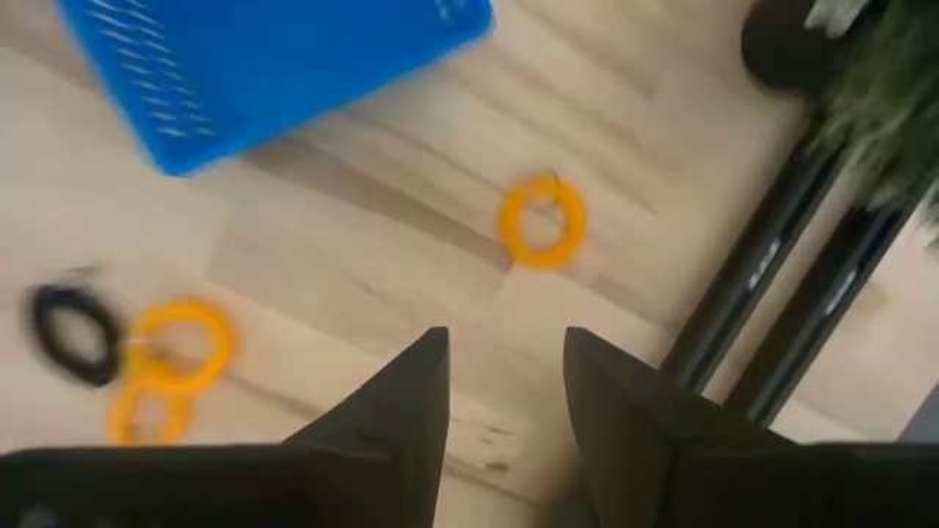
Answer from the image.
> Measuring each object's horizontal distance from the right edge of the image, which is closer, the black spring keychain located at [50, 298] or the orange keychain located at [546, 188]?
The orange keychain
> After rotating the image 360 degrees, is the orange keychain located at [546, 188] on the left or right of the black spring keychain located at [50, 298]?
Right
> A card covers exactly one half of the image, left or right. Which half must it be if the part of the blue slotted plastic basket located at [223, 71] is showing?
Right
